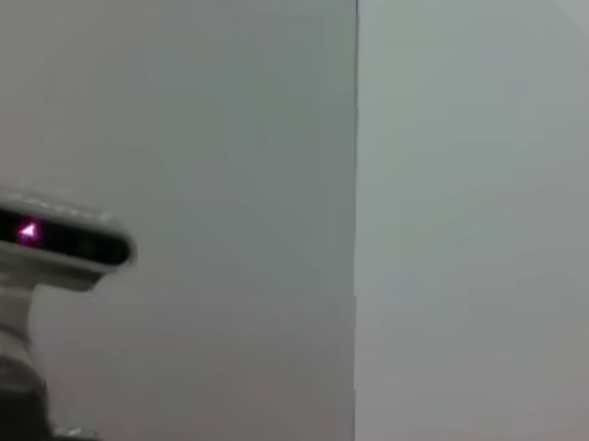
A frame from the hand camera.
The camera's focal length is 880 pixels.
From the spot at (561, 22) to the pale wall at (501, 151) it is 125 mm.
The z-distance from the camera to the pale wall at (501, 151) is 789 mm.
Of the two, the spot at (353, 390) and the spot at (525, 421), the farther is the spot at (353, 390).
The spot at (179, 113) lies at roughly 899 mm from the camera.
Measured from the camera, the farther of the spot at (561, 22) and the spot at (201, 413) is the spot at (201, 413).
